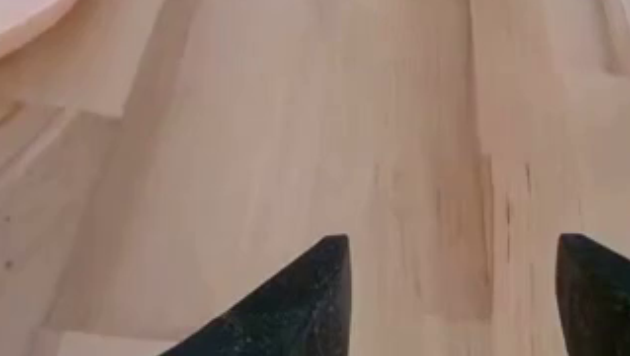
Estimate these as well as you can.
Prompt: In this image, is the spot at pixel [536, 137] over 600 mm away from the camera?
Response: no

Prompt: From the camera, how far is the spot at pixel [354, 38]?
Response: 281 mm

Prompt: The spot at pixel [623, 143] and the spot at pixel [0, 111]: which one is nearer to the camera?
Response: the spot at pixel [0, 111]

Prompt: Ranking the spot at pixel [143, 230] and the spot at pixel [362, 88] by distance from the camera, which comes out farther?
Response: the spot at pixel [362, 88]

